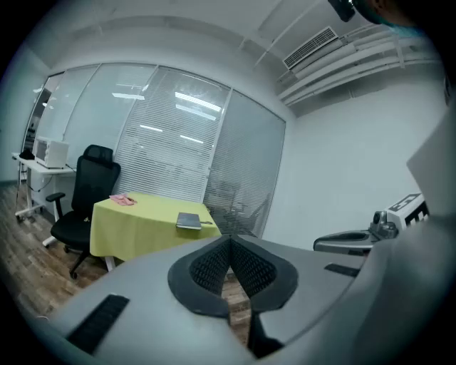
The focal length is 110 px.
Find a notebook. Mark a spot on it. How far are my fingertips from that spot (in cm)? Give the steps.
Where the fingertips would meet: at (236, 231), depth ≈ 11.0 cm
Notebook: at (189, 221), depth ≈ 59.9 cm
Ahead = object depth − fingertip depth = 59.9 − 11.0 = 48.9 cm
Right of the fingertips ≈ -24.3 cm
Down from the fingertips ≈ 18.1 cm
Distance = √(ahead² + right² + down²) = √(48.9² + (-24.3)² + 18.1²) = 57.5 cm
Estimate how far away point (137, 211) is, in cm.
52.3
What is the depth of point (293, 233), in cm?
136.1
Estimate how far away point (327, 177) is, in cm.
115.6
